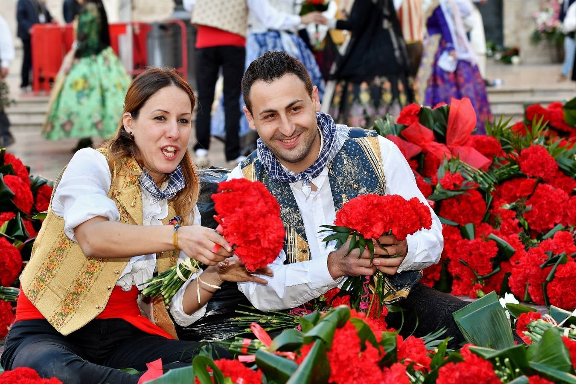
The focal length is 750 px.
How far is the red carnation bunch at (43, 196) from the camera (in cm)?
420.7
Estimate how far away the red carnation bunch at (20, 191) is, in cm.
397.7
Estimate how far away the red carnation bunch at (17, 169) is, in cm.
421.9
